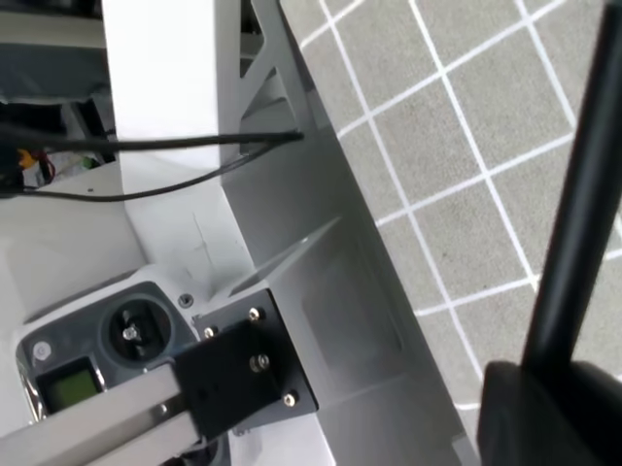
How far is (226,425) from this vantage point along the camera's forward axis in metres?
0.270

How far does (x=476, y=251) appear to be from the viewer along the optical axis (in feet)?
0.898

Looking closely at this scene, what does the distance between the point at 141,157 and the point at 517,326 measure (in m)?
0.260

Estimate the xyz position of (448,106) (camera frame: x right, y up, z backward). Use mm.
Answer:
(67, 66, -270)

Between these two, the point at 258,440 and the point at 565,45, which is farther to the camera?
the point at 258,440

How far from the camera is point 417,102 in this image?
0.915ft

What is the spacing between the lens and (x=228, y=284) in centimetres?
37.1

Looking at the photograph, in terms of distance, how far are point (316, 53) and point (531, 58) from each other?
0.110 meters

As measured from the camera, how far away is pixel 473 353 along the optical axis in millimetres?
285

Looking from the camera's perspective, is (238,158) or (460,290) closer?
(460,290)

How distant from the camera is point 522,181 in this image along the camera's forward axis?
0.255 meters

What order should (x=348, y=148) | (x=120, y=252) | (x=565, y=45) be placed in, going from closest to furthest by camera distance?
1. (x=565, y=45)
2. (x=348, y=148)
3. (x=120, y=252)

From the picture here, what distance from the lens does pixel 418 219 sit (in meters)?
0.289

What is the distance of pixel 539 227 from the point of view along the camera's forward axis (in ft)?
0.836

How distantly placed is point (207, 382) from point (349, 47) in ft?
0.582

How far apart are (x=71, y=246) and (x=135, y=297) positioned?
77mm

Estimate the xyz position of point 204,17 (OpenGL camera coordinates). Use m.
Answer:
(-0.054, 0.131, -0.334)

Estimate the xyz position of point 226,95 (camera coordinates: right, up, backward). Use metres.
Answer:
(-0.044, 0.093, -0.355)

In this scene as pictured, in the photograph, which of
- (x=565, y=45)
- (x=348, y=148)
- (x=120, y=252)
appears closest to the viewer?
(x=565, y=45)

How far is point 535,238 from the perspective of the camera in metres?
0.257

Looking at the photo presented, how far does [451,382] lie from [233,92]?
209 mm

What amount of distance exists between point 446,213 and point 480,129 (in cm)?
4.1

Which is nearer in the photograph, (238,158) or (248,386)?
(248,386)
